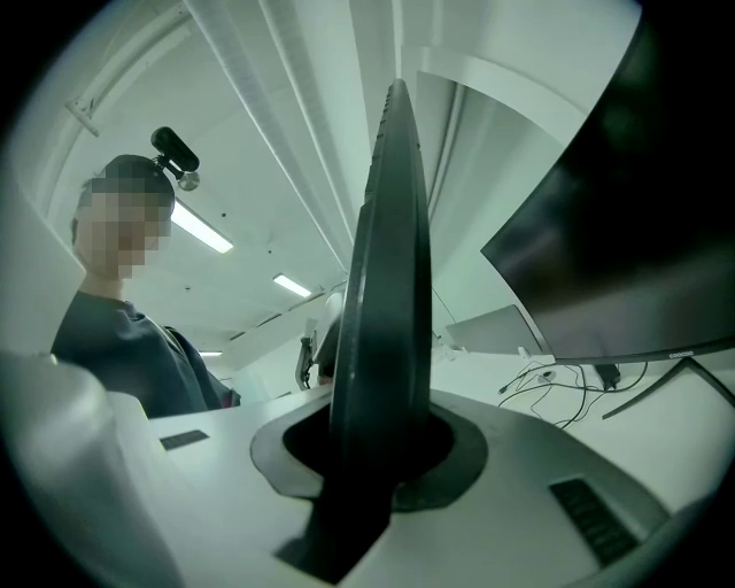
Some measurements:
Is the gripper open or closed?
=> It looks closed.
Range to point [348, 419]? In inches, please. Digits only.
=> 2.1
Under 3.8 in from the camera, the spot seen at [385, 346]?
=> Yes.
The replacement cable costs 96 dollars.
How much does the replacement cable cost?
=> 96 dollars
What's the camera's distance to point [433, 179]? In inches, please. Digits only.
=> 33.4
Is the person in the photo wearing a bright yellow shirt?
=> No, the person's shirt is dark.
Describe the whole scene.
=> A fisheye view shows a white indoor room with ceiling lights and a tall dark gripper part rising from a pale housing in the middle. A person in dark clothing, with a blurred-out face and a black device above their head, is on the left. On the right, a large dark monitor stands on a white surface with loose black cables.
